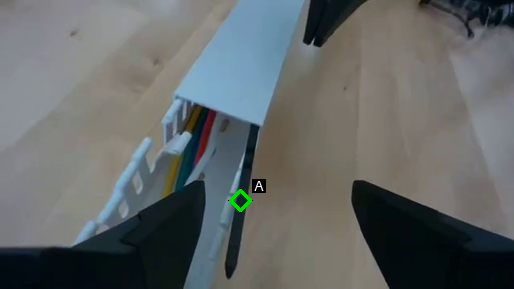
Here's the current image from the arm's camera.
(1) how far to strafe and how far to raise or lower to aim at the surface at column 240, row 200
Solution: left 0.018 meters; down 0.005 meters
